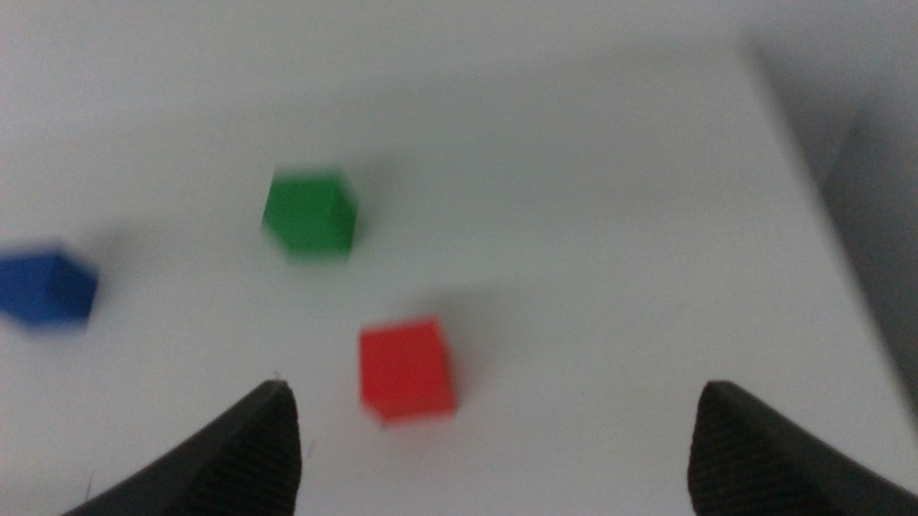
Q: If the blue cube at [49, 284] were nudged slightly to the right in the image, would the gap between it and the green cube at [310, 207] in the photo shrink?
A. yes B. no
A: A. yes
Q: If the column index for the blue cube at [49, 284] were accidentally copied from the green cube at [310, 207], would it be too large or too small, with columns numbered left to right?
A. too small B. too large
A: B. too large
